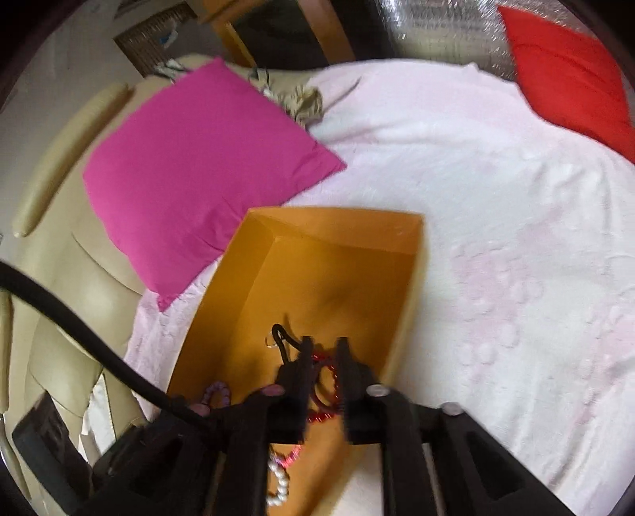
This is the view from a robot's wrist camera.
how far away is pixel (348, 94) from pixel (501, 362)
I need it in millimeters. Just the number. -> 464
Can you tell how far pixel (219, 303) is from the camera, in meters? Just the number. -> 0.26
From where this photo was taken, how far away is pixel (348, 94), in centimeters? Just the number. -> 35
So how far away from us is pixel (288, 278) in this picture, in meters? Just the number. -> 0.28
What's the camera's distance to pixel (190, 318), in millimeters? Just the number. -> 327
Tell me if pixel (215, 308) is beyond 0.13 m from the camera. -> Yes.
